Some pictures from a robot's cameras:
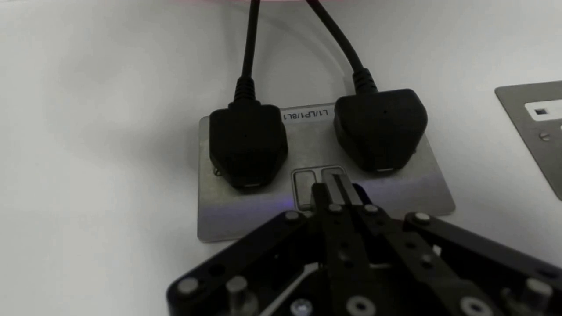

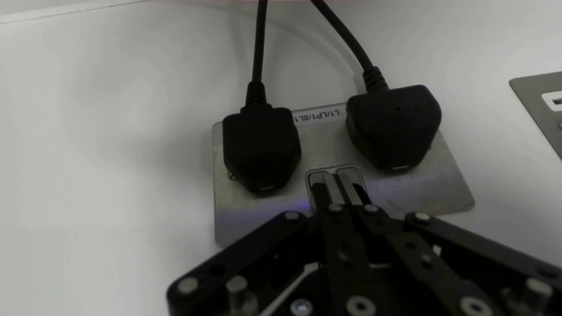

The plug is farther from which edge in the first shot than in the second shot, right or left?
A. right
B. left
B.
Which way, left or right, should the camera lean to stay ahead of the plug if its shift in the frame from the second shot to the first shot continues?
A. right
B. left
A.
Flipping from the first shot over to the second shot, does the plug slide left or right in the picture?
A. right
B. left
B.
